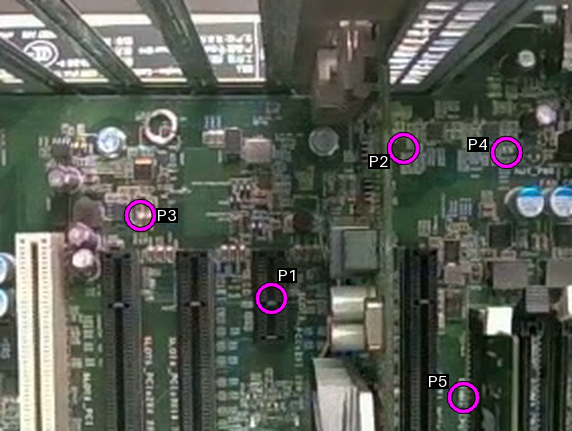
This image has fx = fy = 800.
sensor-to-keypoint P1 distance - 218 mm.
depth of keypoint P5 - 220 mm.
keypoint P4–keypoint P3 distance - 103 mm.
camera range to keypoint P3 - 222 mm.
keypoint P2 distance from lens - 223 mm.
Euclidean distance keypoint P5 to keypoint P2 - 72 mm.
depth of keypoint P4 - 223 mm.
